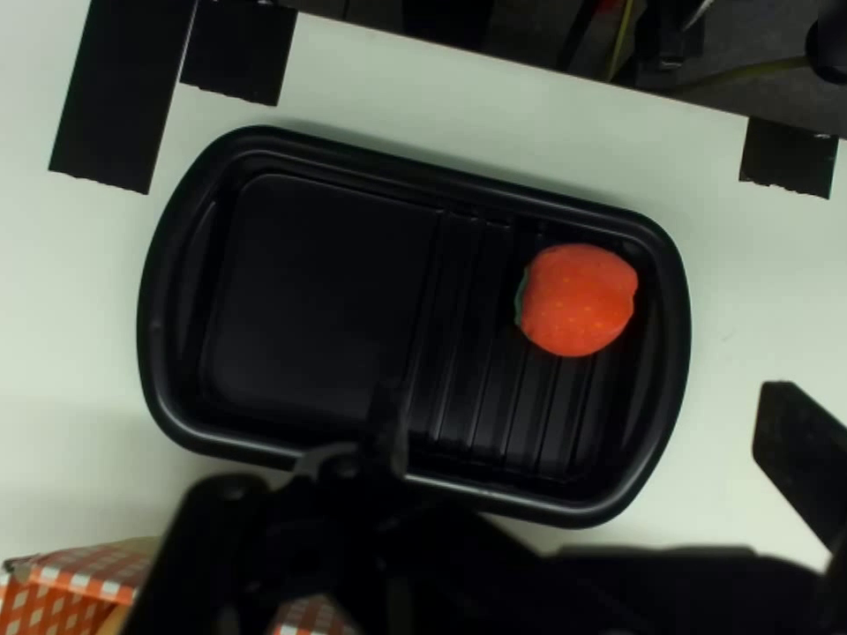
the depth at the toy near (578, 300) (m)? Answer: ~0.277 m
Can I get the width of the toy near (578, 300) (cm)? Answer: ~5.2 cm
